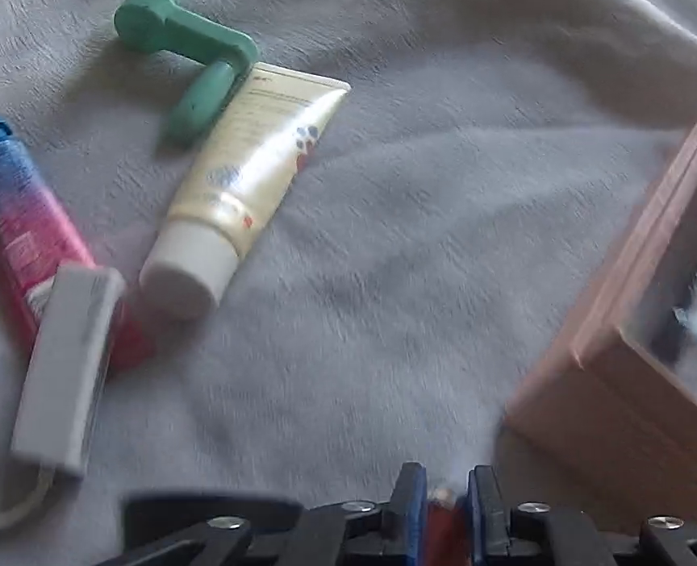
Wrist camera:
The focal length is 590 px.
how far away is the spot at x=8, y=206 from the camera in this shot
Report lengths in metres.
0.191 m
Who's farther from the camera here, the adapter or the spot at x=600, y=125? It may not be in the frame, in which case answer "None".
The spot at x=600, y=125
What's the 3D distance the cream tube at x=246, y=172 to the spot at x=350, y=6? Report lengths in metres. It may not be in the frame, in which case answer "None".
0.139 m
